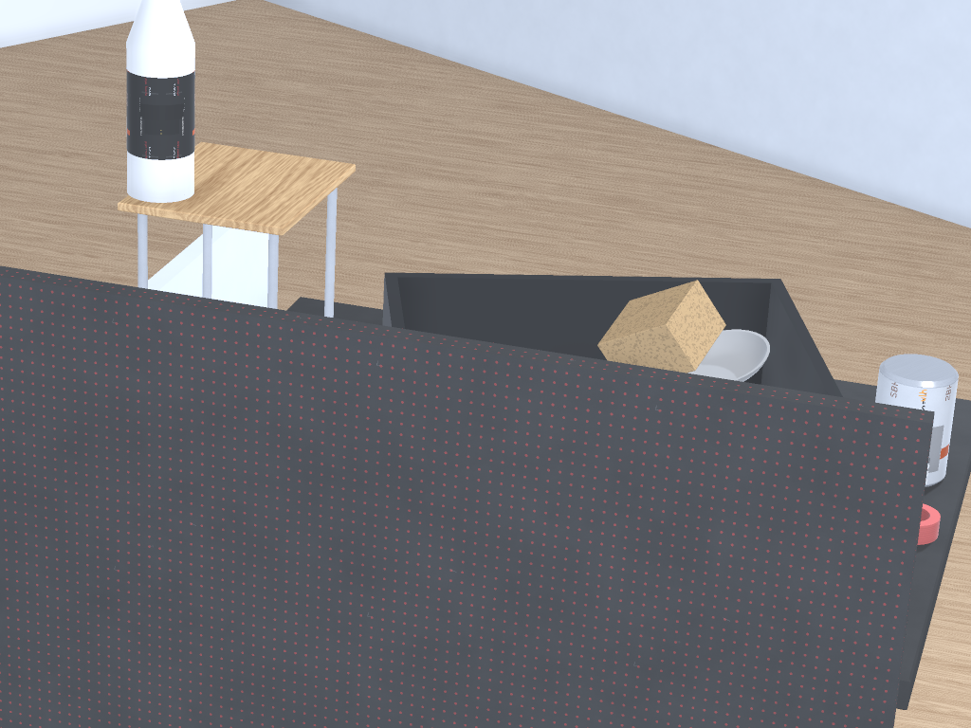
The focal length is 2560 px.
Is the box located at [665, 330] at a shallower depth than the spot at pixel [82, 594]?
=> Nope.
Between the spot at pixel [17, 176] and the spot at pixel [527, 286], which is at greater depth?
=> spot at pixel [17, 176]
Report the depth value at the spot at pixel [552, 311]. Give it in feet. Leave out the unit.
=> 8.4
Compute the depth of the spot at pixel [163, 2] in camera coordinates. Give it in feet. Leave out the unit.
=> 7.3
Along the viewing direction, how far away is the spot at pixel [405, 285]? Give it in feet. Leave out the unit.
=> 8.3
